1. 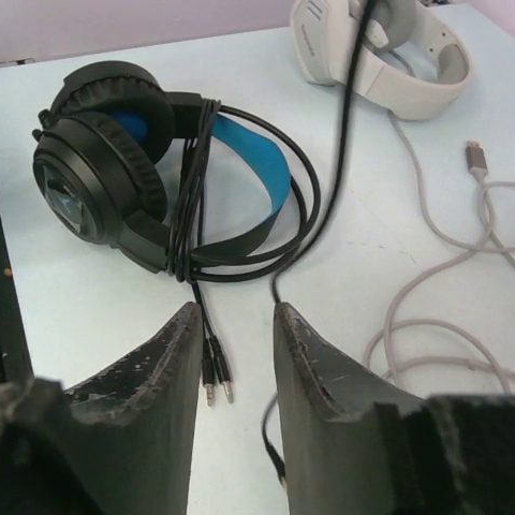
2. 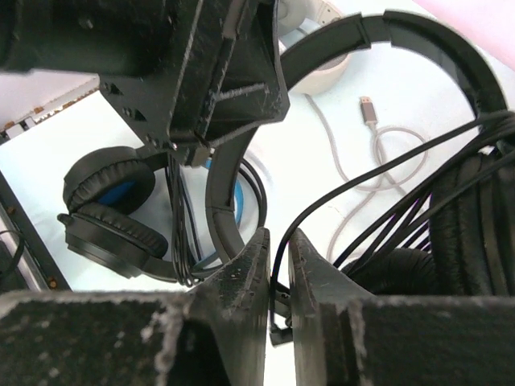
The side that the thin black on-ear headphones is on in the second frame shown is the right.
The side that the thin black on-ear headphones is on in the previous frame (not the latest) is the left.
